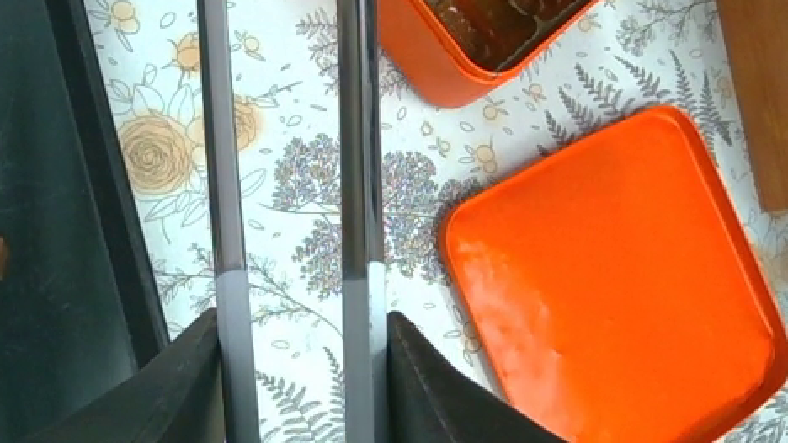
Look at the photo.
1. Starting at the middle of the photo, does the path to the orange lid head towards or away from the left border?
Away from
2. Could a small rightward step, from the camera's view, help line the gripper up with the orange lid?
Yes
